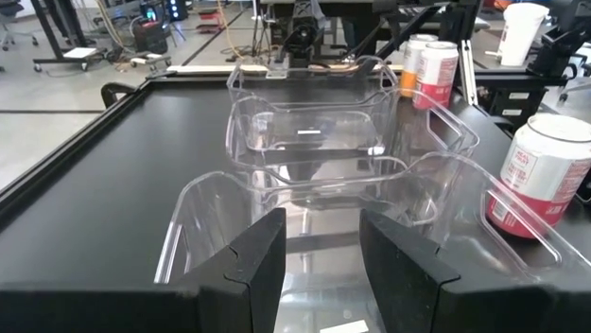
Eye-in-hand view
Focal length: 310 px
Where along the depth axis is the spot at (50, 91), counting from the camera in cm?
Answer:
about 362.7 centimeters
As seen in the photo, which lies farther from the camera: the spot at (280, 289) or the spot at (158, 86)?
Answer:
the spot at (158, 86)
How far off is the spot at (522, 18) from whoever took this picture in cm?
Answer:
about 324.4 centimeters
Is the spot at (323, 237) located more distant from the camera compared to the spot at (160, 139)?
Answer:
no
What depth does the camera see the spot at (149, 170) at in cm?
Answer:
about 47.3 centimeters
